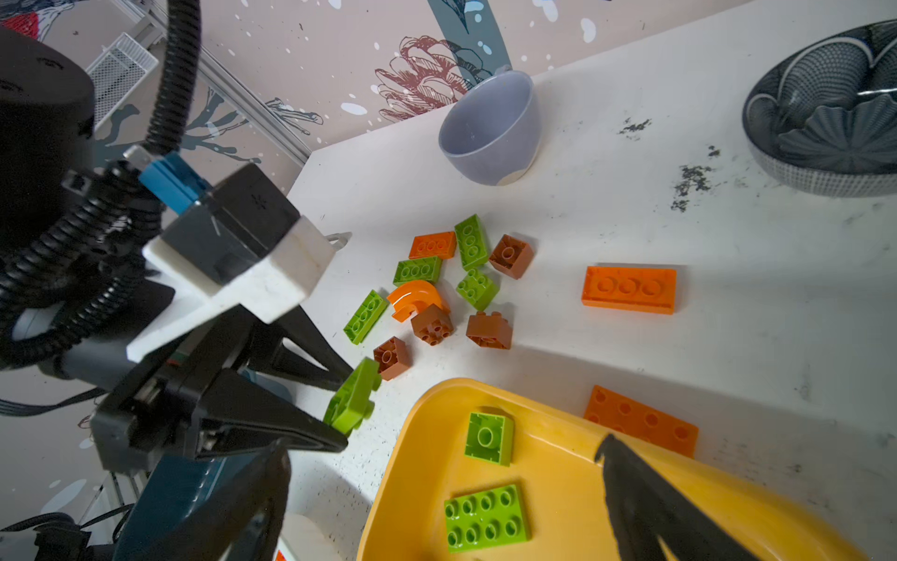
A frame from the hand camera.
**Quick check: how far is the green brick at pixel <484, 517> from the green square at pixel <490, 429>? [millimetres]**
about 56 mm

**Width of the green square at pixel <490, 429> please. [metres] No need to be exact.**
about 0.04 m

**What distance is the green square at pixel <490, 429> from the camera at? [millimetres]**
about 246 mm

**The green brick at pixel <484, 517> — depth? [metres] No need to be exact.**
about 0.23 m

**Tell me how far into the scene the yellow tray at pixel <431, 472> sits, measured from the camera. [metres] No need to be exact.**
about 0.26 m

